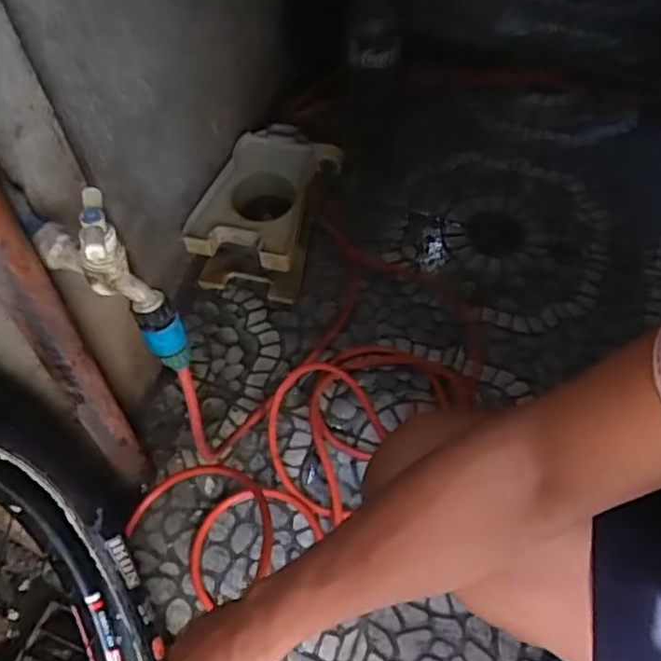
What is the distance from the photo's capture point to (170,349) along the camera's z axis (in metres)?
0.544

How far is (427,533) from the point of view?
0.417m

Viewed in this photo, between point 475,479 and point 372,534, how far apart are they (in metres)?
0.083

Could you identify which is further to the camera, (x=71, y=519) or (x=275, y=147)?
(x=275, y=147)

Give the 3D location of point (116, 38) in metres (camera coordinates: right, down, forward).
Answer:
(-0.231, -0.314, 0.695)

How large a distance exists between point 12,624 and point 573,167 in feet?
3.474

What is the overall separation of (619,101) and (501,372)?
61.3 centimetres

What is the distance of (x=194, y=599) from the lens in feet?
2.502

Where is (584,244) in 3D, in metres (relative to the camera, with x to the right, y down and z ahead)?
(0.403, -0.136, 1.042)

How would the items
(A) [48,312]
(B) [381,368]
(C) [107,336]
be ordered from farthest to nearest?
1. (B) [381,368]
2. (C) [107,336]
3. (A) [48,312]

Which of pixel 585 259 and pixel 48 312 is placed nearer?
pixel 48 312

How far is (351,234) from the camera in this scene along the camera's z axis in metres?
1.068

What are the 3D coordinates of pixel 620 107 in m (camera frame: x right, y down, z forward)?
(0.519, -0.399, 1.174)

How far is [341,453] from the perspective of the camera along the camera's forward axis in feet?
2.813

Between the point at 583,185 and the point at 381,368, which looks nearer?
the point at 381,368

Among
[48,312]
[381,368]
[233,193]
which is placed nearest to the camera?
[48,312]

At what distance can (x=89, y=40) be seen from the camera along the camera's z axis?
661mm

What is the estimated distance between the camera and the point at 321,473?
851 mm

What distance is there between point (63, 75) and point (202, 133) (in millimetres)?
315

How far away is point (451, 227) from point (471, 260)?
7.6 centimetres

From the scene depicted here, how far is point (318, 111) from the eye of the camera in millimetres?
1195

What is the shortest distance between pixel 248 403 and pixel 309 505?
0.174 meters

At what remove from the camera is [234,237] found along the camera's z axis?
3.087 feet
